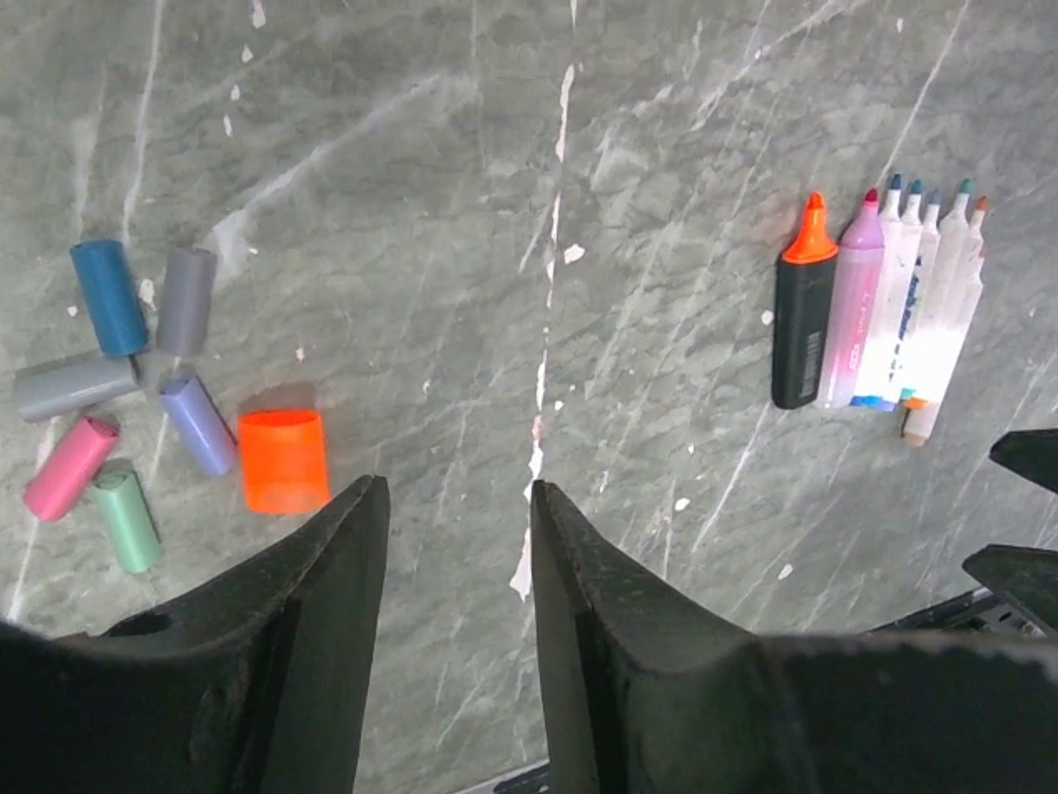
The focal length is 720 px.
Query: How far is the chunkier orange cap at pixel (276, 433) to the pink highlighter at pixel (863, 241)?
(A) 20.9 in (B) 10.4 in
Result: B
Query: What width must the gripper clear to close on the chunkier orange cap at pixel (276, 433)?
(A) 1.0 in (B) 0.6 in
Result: A
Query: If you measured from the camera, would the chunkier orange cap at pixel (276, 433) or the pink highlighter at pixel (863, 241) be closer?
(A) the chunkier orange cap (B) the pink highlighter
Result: A
